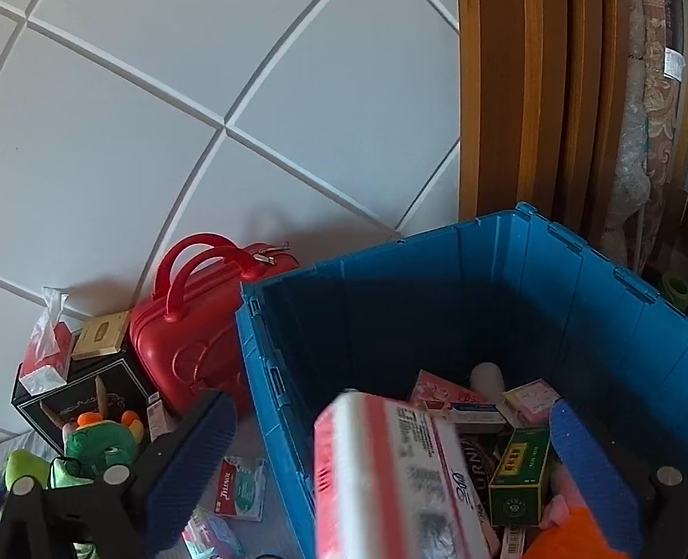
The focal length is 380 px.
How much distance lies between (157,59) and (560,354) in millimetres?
744

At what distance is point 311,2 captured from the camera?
0.510 metres

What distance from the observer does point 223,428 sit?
10.6 cm

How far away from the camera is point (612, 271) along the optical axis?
362 mm

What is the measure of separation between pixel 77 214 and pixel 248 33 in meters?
0.401

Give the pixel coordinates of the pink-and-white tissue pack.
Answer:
[397, 492]

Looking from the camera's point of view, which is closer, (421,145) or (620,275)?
(620,275)

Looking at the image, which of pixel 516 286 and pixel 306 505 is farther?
pixel 516 286

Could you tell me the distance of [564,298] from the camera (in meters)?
0.446

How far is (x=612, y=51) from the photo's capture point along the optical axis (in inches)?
23.78

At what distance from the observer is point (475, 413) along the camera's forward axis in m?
0.480

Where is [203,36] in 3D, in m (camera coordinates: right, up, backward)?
(-0.229, 0.371, -0.478)

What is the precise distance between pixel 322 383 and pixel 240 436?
205 millimetres

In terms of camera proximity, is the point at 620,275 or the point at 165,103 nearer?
the point at 620,275

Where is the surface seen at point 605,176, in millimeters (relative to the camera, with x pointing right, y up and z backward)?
(682, 280, -812)

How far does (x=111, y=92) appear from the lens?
0.459m

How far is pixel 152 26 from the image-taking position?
0.433m

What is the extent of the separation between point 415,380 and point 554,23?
696 millimetres
